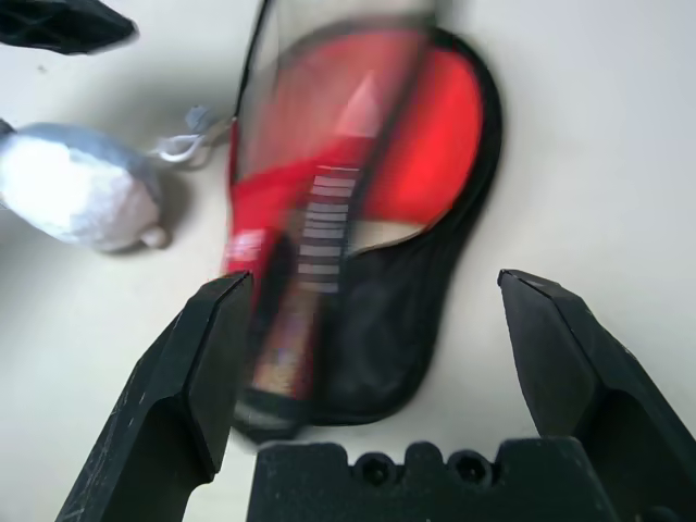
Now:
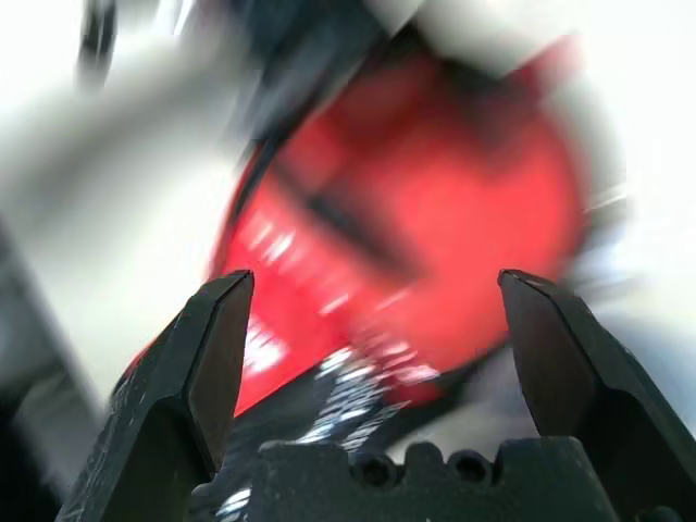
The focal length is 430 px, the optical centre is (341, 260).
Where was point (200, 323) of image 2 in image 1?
on the gripper
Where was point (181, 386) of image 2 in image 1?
on the gripper
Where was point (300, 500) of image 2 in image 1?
on the gripper
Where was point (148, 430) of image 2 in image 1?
on the gripper
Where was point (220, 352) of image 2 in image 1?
on the gripper
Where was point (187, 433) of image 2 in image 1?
on the gripper
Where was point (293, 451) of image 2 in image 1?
on the gripper
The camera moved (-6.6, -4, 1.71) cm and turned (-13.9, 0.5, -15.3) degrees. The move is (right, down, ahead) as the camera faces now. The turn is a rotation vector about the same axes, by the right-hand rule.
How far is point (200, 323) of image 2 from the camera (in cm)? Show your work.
In image 1: it moves with the camera, so can't triangulate
Depth ~ 8.6 cm
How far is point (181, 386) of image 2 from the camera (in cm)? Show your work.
In image 1: it moves with the camera, so can't triangulate
Depth ~ 7.2 cm
